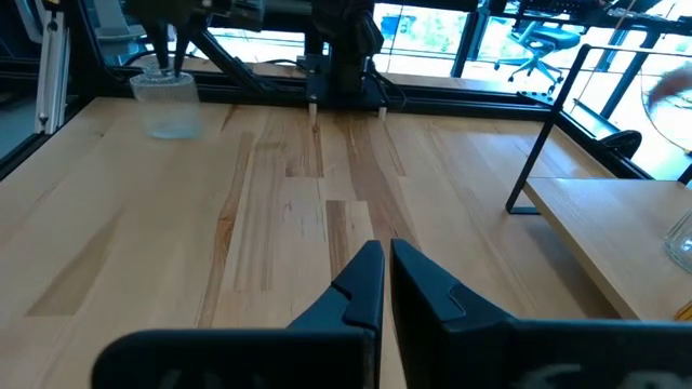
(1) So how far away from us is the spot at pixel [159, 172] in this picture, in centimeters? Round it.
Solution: about 38 cm
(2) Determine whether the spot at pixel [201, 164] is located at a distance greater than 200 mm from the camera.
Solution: yes
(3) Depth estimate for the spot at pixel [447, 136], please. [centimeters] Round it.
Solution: about 52 cm
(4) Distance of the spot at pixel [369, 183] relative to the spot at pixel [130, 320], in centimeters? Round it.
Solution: about 26 cm
